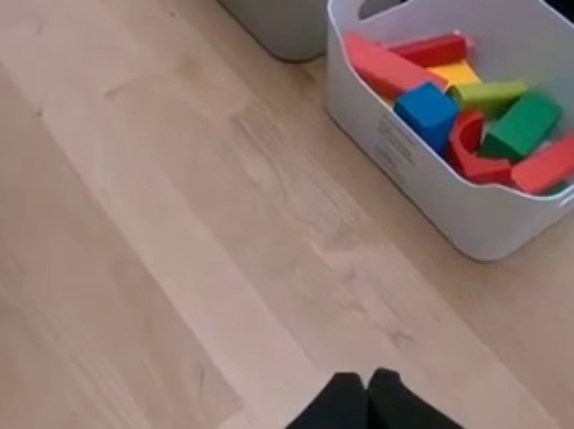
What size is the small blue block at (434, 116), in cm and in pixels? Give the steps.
Physical span ~ 3.5 cm
Endpoints: (410, 92), (449, 131)
Apparent span = sqrt((449 - 410)**2 + (131 - 92)**2) = 55 px
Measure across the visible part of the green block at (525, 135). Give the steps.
Physical span ~ 3.1 cm
Endpoints: (505, 116), (537, 147)
Apparent span = sqrt((537 - 505)**2 + (147 - 116)**2) = 45 px
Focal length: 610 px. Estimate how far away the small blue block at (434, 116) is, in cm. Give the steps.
Distance from the camera = focal length * physical span / apparent span = 610 * 3.5 / 55 = 38.8 cm
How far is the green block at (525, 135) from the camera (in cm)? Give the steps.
Distance from the camera = focal length * physical span / apparent span = 610 * 3.1 / 45 = 42.0 cm
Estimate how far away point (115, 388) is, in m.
0.336
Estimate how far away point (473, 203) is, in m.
0.358
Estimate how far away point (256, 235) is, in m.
0.394
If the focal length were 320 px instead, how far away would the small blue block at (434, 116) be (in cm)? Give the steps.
Distance from the camera = focal length * physical span / apparent span = 320 * 3.5 / 55 = 20.4 cm
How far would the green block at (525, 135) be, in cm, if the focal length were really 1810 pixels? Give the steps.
Distance from the camera = focal length * physical span / apparent span = 1810 * 3.1 / 45 = 124.7 cm
